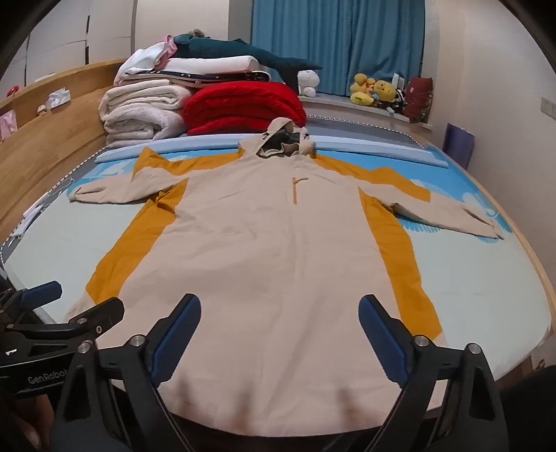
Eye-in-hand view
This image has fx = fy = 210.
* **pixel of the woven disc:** No woven disc in this image
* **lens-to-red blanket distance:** 810 millimeters
